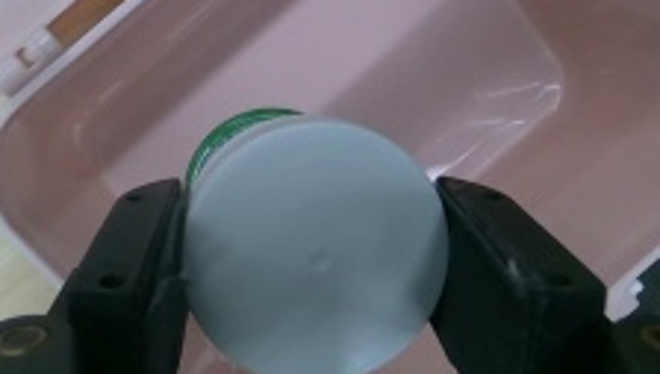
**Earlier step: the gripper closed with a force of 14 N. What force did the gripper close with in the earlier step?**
The gripper closed with a force of 14 N.

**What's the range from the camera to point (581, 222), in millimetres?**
250 mm

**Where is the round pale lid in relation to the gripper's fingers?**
The round pale lid is between the two black gripper fingers.

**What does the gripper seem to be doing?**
It seems to be holding a lidded container over or in a pink bin, either putting it in or taking it out.

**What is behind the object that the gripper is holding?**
A pale pink plastic container, like a bin or basket, is behind it.

